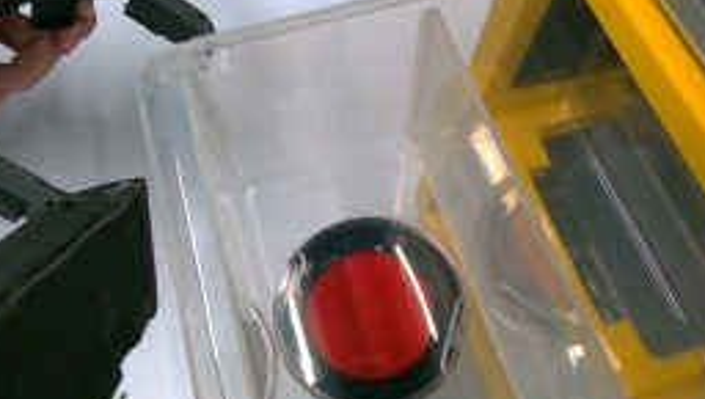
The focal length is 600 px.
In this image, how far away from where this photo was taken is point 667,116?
130 mm

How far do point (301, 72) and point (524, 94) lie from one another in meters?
0.093

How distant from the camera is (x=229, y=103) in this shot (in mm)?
171

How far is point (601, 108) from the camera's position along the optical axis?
22.8 cm

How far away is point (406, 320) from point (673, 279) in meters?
0.096

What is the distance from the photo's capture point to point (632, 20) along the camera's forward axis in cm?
13.0

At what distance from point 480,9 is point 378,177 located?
8.4 cm

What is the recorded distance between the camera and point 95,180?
34.8 centimetres

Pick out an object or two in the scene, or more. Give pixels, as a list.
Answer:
- clear divider (450, 141)
- clear plastic drawer (202, 207)

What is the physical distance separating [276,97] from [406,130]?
6.0cm

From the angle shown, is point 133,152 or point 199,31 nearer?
point 199,31

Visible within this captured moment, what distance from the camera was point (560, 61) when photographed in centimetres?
20.6

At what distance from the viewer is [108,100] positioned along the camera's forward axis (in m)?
0.369

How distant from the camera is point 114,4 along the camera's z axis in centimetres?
39.8

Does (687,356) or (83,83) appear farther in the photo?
(83,83)

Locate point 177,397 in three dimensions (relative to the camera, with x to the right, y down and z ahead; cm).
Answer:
(-8.4, 9.5, 30.2)

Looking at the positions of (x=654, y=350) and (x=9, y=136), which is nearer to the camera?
(x=654, y=350)

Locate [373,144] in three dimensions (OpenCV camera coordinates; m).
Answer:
(0.008, -0.021, 0.221)
